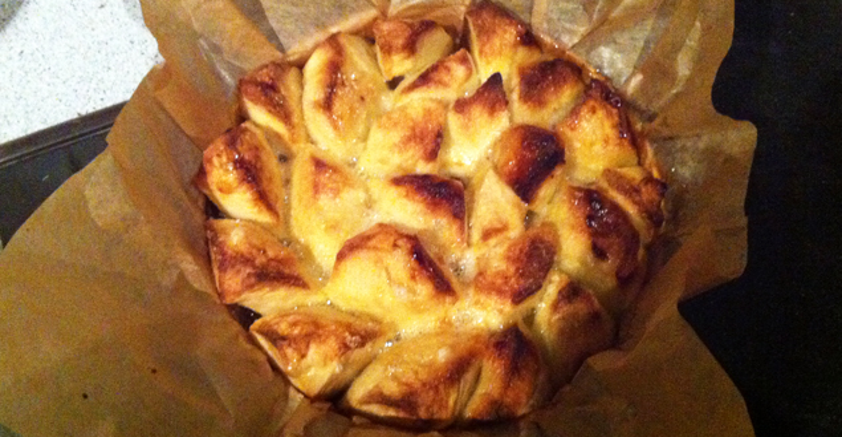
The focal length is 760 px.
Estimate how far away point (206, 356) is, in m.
0.300
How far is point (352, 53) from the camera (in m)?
0.368
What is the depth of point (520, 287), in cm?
32.1
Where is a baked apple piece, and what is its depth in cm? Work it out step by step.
Position in the image: (342, 94)
Edge pixels: (340, 160), (346, 33)
Apparent span = √((346 - 340)² + (160 - 33)²) = 127 px
Physical span ≈ 6.0 cm
Depth = focal length · physical span / apparent span = 760 · 6.0 / 127 = 35.9 cm
